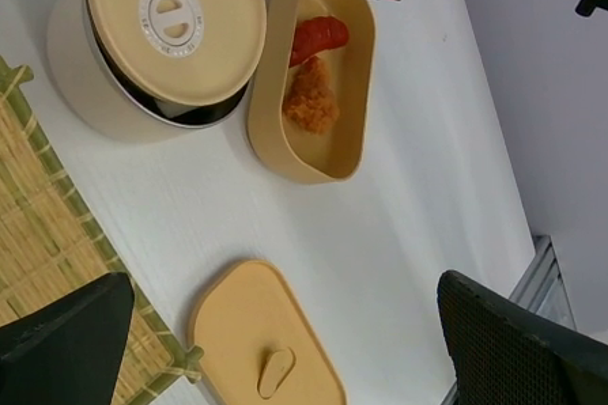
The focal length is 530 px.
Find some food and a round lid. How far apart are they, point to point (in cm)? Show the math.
Food: at (310, 106), depth ≈ 43.5 cm
Round lid: at (177, 18), depth ≈ 30.0 cm
Offset across the image ≈ 8.7 cm
Depth offset = 43.5 - 30.0 = 13.5 cm
Straight-line distance = √(offset across the image² + depth offset²) = √(8.7² + 13.5²) = 16.1 cm
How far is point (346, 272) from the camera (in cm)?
49.7
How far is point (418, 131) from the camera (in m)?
0.609
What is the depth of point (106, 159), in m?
0.340
